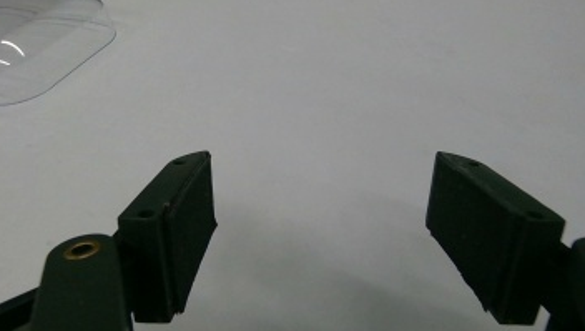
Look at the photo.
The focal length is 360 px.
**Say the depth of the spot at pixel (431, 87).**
195 millimeters.

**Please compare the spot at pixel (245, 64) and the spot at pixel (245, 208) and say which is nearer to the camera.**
The spot at pixel (245, 208).

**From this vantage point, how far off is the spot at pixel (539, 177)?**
153 millimeters.

